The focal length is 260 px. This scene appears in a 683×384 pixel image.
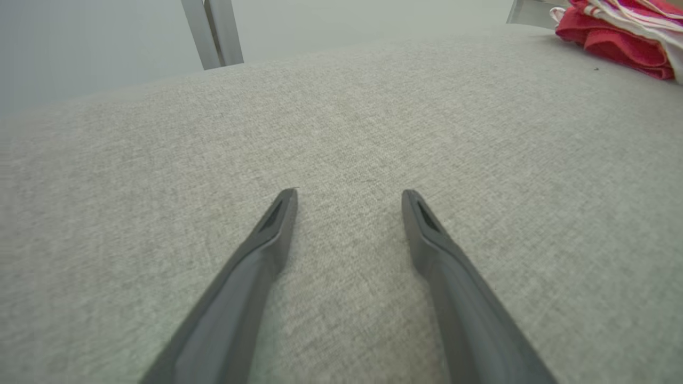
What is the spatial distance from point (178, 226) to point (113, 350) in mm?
42

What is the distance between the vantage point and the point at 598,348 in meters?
0.073

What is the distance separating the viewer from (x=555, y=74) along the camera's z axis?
218mm

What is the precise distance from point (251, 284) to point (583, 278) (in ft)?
0.364

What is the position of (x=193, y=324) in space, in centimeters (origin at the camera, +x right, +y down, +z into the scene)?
(-3.3, 3.1, 5.6)

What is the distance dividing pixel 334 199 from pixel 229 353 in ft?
0.212

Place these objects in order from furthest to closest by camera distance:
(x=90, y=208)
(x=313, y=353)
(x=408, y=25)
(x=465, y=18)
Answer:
(x=465, y=18) → (x=408, y=25) → (x=90, y=208) → (x=313, y=353)

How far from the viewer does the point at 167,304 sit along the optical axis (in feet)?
0.254

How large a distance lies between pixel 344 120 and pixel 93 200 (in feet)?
0.404

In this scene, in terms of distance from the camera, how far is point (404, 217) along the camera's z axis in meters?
0.097

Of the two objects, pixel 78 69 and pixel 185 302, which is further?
pixel 78 69

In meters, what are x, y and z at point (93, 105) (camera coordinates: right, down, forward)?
(-0.164, -0.051, 0.164)

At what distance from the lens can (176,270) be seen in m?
0.085

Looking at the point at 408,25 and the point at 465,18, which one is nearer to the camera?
the point at 408,25

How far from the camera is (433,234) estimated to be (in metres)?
0.082

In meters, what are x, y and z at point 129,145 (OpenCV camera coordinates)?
(-0.111, -0.019, 0.131)

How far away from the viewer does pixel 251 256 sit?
7.3 cm

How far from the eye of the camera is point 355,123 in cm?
14.8

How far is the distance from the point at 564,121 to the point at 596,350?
14.0 cm

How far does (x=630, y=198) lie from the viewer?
0.116m

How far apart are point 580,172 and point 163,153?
0.684ft

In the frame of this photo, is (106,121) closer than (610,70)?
Yes

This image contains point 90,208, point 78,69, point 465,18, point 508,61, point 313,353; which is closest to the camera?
point 313,353
